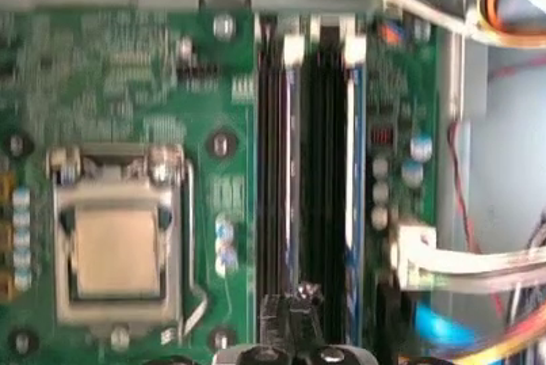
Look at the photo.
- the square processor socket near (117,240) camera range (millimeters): 196
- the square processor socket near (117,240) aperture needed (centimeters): 3.1
